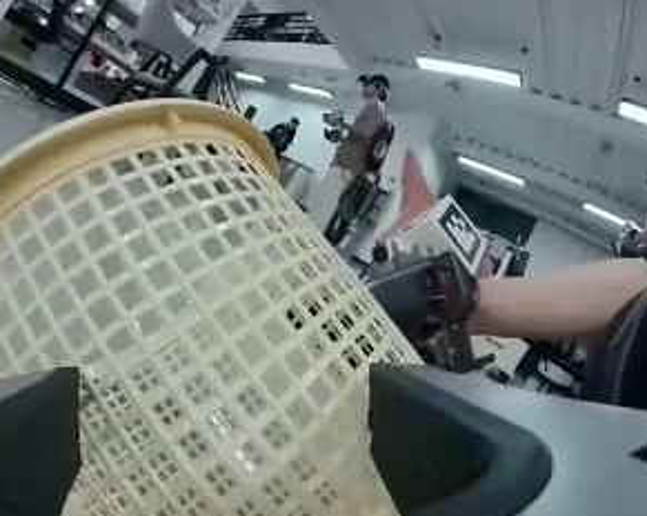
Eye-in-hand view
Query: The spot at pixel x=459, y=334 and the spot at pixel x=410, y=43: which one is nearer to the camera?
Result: The spot at pixel x=459, y=334 is closer to the camera.
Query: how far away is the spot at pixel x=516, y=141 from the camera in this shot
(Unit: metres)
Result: Estimated at 5.01 m.
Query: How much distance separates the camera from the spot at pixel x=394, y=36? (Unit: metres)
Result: Maybe 3.98 m.
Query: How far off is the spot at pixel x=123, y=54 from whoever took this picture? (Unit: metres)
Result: Close to 2.12 m.
